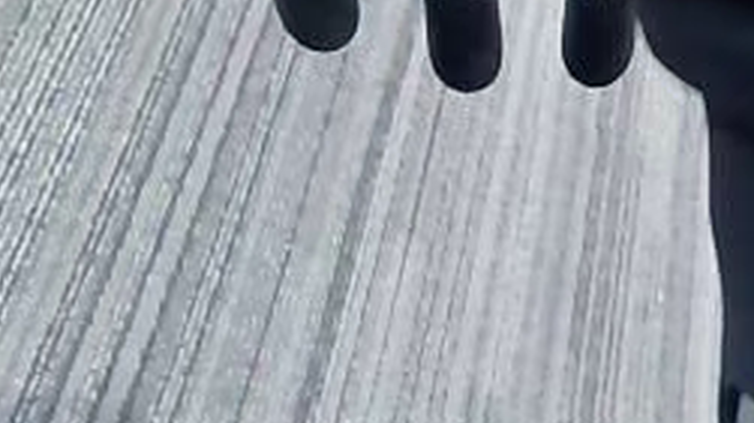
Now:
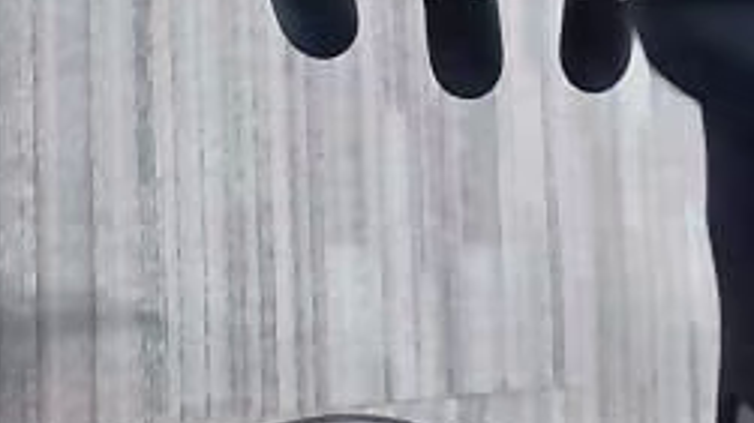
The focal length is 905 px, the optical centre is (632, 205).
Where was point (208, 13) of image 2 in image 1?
[403, 359]
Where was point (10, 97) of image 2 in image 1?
out of view
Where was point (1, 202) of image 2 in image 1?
out of view
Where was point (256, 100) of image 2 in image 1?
out of view
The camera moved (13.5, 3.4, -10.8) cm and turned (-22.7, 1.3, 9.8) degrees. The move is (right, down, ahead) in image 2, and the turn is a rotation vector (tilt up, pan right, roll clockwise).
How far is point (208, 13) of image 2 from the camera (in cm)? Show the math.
Same point in image 1: (403, 359)
Lens distortion: small
Without the rotation = (403, 359) rotated by (22.7, -1.3, -9.8) degrees = (379, 37)
Disparity in x = 379 − 208 = 171 px
Pixels from centre = 379 − 632 = -253 px
Depth = (focal length × move right − pixels from centre × move ahead) / disparity = (905 × 13.5 − (-253) × (-10.8)) / 171 = (12217.5 − 2732.4) / 171 = 9485.1 / 171 = 55.5 cm
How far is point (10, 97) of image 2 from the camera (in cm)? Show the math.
Same point in image 1: out of view, so can't triangulate
Estimated depth ≈ 49.9 cm
